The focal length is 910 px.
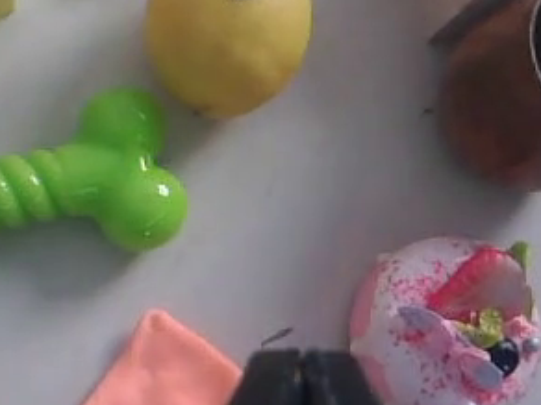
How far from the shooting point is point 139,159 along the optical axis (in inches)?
12.37

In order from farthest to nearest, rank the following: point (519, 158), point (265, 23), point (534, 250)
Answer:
point (534, 250)
point (519, 158)
point (265, 23)

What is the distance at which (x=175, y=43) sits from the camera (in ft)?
1.010

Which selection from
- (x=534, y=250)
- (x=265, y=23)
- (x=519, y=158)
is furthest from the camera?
(x=534, y=250)

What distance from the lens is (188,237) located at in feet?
1.115

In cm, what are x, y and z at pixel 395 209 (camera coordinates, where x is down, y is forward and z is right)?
(0.3, 36.4, 5.0)

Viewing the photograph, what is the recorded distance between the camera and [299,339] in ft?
1.123

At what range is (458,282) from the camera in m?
0.312

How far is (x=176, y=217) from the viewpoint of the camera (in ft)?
1.041

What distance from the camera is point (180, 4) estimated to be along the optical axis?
0.303m

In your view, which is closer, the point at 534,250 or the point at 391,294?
the point at 391,294

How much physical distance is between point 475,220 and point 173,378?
14.0 cm

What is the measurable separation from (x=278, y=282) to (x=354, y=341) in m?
0.036

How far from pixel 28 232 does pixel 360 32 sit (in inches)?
6.17

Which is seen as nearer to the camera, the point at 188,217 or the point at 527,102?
the point at 527,102

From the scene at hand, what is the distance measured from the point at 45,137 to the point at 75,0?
0.056m

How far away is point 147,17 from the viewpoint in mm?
318

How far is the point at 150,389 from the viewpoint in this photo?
318 millimetres

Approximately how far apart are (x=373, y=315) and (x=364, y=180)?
0.065 m

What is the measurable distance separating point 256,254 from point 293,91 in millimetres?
69

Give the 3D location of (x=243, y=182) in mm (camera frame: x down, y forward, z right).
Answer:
(-8, 350, -10)

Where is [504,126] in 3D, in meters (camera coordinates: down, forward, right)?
(-0.028, 0.328, 0.085)
